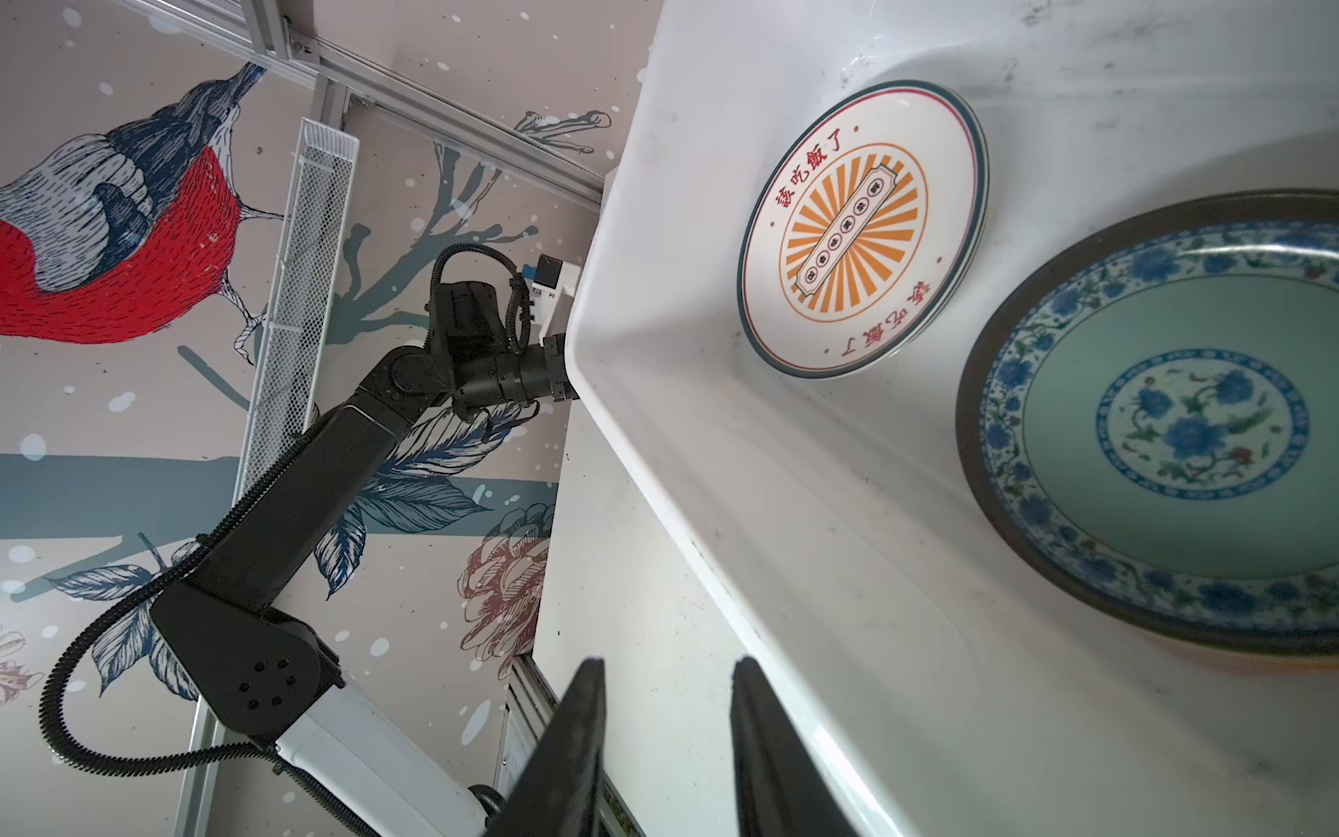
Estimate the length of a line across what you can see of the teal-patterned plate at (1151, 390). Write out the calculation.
Real size: about 14.9 cm
Opposite edges: (1147, 213), (1147, 628)
Apparent size = 628 - 213 = 415 px
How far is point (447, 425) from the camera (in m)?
0.693
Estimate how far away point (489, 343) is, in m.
0.506
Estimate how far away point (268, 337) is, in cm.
54.6
